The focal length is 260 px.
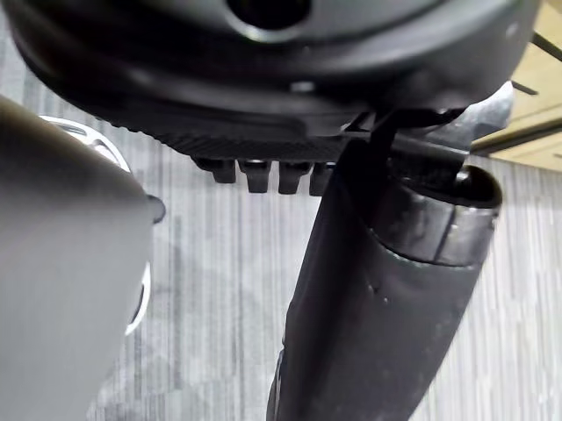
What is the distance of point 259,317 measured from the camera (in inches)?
25.77

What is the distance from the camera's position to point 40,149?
4.30 inches

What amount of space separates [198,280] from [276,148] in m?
0.58

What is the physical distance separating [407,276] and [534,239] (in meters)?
1.49

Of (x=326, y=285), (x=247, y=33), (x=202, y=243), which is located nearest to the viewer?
(x=247, y=33)

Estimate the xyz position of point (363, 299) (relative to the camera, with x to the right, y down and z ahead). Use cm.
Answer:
(1.7, 1.8, 6.2)

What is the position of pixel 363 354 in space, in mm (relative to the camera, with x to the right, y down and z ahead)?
(18, 33, 67)

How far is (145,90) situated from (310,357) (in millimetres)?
75

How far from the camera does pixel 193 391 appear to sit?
1.940 ft

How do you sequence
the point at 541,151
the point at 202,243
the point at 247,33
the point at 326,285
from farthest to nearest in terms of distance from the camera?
the point at 541,151 → the point at 202,243 → the point at 326,285 → the point at 247,33

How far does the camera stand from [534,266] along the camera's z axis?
1125mm

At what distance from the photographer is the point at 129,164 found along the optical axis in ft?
1.82

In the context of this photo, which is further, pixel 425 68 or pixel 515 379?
pixel 515 379

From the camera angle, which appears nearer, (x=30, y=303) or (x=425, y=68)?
(x=425, y=68)

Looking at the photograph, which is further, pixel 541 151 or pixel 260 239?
pixel 541 151

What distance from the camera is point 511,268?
1.06m

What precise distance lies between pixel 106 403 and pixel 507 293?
53.03 inches

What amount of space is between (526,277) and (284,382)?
1428 millimetres

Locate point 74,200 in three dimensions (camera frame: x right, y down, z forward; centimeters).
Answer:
(-10.3, -1.2, 12.4)

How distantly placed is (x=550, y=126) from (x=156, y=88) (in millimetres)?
1092

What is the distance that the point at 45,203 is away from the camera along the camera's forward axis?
0.355ft

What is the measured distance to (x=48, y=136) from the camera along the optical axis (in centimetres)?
11.7

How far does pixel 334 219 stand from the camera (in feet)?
0.22
